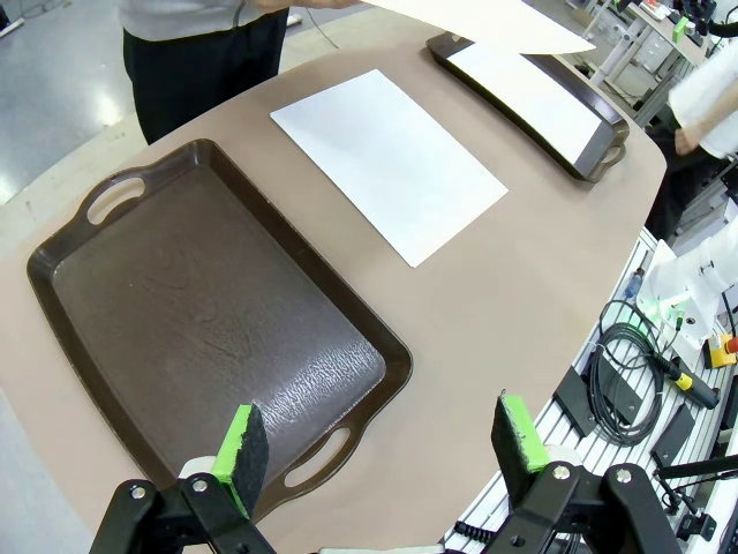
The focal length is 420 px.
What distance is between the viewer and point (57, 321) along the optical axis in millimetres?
367

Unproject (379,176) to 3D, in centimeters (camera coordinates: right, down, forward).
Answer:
(1.5, -14.4, 54.7)

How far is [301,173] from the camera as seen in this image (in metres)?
0.523

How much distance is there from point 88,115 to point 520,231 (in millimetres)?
1779

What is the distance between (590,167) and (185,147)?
0.654 meters

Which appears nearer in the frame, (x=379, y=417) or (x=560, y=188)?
(x=379, y=417)

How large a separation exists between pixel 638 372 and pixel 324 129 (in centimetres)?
72.6

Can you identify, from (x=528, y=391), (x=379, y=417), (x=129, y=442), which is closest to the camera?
(x=129, y=442)

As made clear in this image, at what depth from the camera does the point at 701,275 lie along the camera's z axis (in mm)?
666

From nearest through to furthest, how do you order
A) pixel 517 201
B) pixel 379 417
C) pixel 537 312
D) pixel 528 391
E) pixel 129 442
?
pixel 129 442 → pixel 379 417 → pixel 528 391 → pixel 537 312 → pixel 517 201

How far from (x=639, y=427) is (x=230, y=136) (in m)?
0.845

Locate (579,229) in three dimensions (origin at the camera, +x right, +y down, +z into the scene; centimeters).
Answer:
(33.1, -8.5, 59.5)

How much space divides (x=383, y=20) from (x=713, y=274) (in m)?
2.249

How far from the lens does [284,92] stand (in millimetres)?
574

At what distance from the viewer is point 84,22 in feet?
5.396

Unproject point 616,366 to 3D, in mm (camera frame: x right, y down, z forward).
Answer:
(467, 157, 682)

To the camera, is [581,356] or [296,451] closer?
[296,451]

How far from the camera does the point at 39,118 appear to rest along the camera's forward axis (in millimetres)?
1350

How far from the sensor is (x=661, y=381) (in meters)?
0.694

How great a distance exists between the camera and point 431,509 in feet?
1.314

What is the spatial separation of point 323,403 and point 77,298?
0.306 metres

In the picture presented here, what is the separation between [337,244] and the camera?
0.496m

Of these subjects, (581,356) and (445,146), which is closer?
(445,146)
